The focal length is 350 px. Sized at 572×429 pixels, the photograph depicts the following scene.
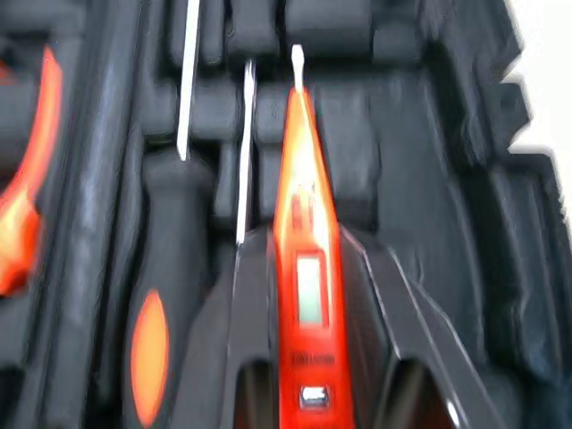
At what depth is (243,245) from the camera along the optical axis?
3.19 inches

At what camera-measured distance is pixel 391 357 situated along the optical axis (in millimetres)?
57

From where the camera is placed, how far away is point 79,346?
0.331 ft

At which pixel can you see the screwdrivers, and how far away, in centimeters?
(157,269), 10.4 centimeters

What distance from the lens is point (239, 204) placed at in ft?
0.38

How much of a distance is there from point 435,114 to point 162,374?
0.13 metres

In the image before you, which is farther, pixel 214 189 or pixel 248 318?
pixel 214 189

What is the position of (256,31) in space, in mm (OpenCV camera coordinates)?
(-11, -70, 135)

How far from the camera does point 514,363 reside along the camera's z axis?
0.11 metres

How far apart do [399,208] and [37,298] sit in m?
0.12

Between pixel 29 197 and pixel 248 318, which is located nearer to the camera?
pixel 248 318

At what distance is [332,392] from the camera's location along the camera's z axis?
75 mm

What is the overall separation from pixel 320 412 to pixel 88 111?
12.0 cm

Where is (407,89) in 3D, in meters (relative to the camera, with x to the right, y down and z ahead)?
(0.048, -0.050, 0.140)

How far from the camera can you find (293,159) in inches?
3.82

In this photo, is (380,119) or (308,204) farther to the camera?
(380,119)

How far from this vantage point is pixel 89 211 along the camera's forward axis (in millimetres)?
111

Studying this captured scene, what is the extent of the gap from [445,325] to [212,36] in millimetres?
127
